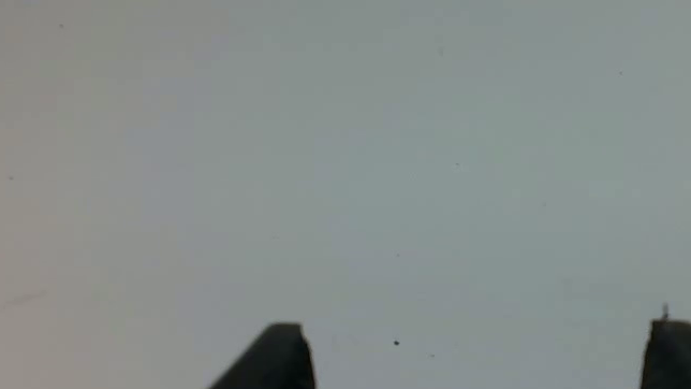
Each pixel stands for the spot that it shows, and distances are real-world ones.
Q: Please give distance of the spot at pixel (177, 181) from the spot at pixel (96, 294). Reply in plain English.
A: The real-world distance between the spot at pixel (177, 181) and the spot at pixel (96, 294) is approximately 52 mm.
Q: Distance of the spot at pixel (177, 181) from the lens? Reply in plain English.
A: The camera depth at the spot at pixel (177, 181) is 352 mm.
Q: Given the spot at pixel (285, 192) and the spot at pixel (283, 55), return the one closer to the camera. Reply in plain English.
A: Checking the spot at pixel (285, 192) against the spot at pixel (283, 55), the one with less depth is the spot at pixel (285, 192).
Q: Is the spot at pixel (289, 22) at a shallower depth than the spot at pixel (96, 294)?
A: no
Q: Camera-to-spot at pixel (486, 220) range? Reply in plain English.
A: The camera sees the spot at pixel (486, 220) at a depth of 314 mm.
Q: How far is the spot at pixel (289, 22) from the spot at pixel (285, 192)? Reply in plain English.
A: A string stretched from the spot at pixel (289, 22) to the spot at pixel (285, 192) would measure 104 mm.
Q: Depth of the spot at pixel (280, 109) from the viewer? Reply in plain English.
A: The camera sees the spot at pixel (280, 109) at a depth of 372 mm.
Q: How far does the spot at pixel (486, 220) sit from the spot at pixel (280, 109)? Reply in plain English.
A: The distance of the spot at pixel (280, 109) from the spot at pixel (486, 220) is about 100 mm.
